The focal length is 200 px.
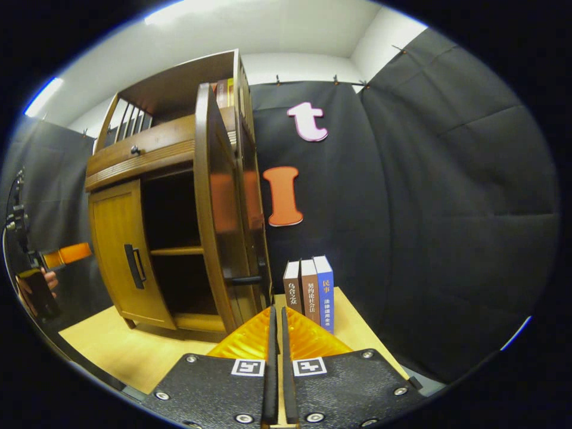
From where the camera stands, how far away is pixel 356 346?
40.1 cm

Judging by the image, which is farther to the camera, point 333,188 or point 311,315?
point 333,188

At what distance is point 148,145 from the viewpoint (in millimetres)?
403

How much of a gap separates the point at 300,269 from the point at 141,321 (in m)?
0.629

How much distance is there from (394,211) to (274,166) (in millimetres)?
725

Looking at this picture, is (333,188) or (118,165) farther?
(333,188)

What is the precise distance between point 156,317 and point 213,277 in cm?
57.6

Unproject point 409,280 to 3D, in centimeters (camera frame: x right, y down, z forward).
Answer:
(69.9, 40.5, 84.4)

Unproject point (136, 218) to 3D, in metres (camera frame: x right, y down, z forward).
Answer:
(-0.419, 0.011, 0.416)

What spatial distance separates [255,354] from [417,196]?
3.390ft

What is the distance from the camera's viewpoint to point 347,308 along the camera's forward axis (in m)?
0.654

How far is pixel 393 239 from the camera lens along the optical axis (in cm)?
96.3

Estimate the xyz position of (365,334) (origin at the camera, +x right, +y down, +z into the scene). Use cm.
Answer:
(26.1, 42.3, 45.0)

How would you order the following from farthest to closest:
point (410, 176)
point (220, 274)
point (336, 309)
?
point (410, 176), point (336, 309), point (220, 274)

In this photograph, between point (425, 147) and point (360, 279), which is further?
point (360, 279)

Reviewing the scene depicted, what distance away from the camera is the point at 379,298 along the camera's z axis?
0.970m

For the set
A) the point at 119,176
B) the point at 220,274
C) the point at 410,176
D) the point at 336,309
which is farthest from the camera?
the point at 410,176

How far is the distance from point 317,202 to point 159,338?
103.9 centimetres

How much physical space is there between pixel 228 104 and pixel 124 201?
0.520 m

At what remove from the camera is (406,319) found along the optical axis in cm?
79.6

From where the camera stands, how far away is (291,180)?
1002 millimetres

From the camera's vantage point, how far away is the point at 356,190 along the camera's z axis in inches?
39.27

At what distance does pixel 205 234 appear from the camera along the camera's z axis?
0.138 meters
